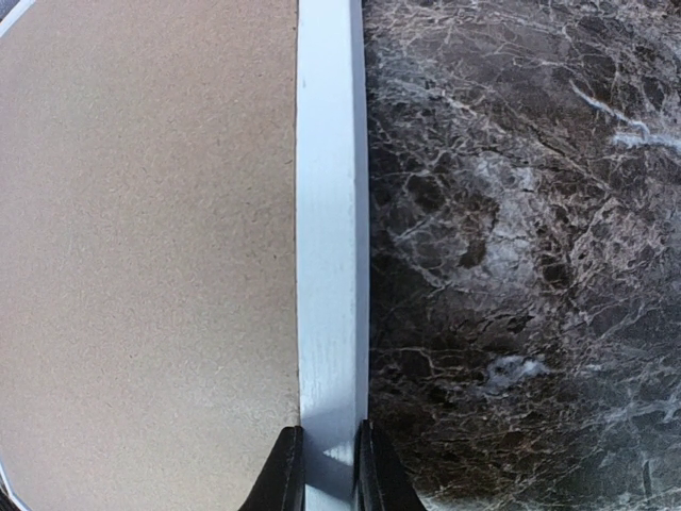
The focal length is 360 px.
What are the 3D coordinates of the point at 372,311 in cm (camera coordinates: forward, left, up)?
(9.9, -1.1, -1.5)

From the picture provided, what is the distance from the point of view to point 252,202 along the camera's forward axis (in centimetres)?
10.3

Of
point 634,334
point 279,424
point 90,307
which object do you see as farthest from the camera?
point 90,307

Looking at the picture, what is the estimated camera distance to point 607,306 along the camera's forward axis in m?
0.077

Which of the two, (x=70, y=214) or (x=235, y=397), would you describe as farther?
(x=70, y=214)

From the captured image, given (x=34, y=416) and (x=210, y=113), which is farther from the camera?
(x=34, y=416)

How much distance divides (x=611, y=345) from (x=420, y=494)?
2.84 inches

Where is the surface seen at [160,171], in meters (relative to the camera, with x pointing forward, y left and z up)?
(0.113, 0.058, 0.029)

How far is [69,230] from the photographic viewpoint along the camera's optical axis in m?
0.129

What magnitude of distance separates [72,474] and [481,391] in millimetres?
211

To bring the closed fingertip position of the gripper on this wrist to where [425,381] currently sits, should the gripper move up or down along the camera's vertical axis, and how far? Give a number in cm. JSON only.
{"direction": "up", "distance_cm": 1.7}

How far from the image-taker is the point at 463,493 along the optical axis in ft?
0.299

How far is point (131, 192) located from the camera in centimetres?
11.7

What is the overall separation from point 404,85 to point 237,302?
79 mm

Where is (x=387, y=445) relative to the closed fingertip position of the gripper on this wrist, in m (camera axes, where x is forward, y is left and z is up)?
(-0.018, -0.013, 0.009)

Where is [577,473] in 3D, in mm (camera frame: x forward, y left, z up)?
(79, -74, -65)

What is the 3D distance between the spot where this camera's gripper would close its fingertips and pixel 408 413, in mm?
23

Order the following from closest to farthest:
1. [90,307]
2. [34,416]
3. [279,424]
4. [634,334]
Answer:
[634,334] → [279,424] → [90,307] → [34,416]

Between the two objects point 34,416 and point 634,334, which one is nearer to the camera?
point 634,334

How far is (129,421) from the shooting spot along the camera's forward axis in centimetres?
12.3

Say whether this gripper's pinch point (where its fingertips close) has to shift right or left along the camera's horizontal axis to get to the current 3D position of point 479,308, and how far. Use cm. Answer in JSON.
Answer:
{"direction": "right", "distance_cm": 3.8}

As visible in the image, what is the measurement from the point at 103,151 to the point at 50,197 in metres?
0.044

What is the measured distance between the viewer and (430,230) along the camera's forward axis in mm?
93

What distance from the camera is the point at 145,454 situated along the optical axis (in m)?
0.121

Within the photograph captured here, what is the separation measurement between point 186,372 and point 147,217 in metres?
0.054

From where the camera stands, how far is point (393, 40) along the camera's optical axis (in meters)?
0.094
